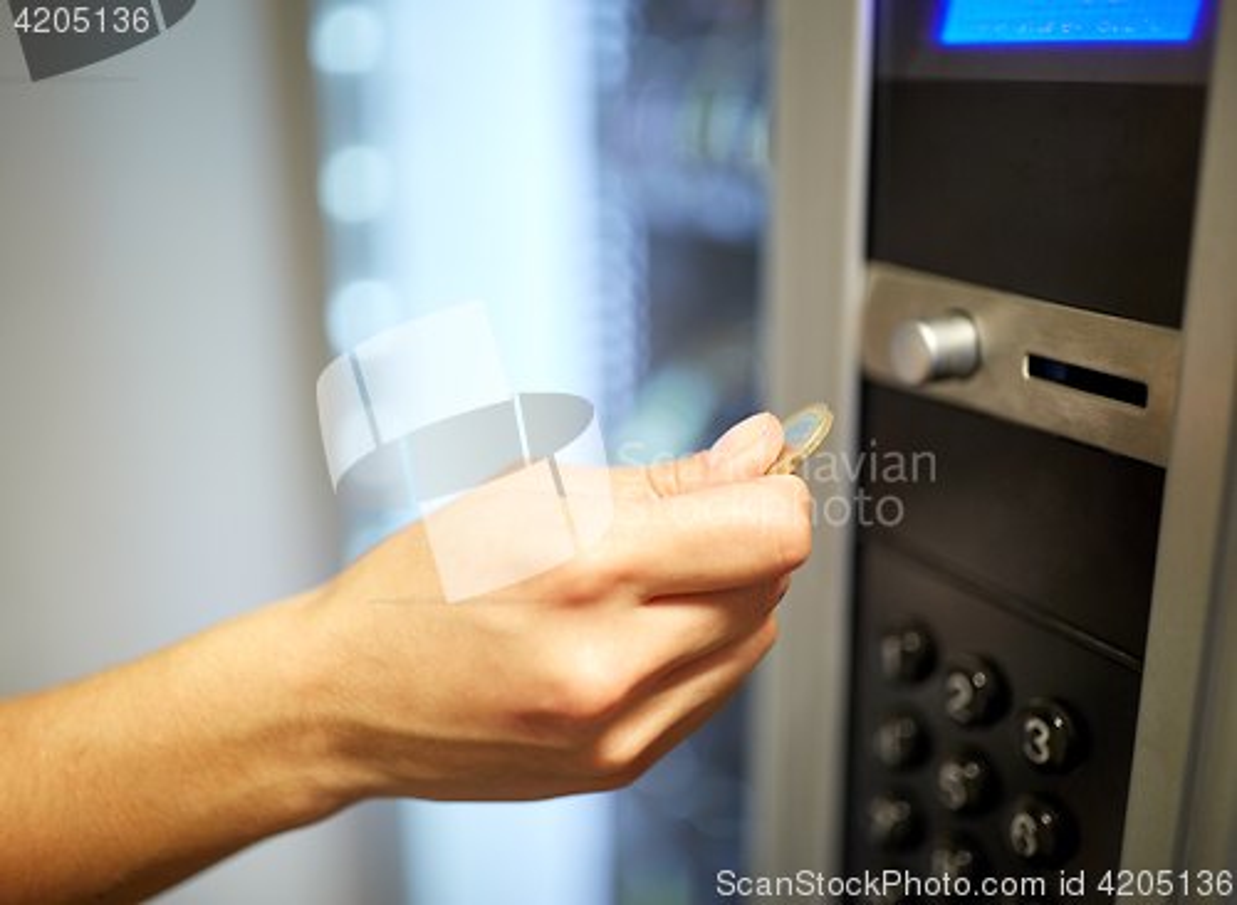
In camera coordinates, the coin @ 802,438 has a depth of 412 millimeters.
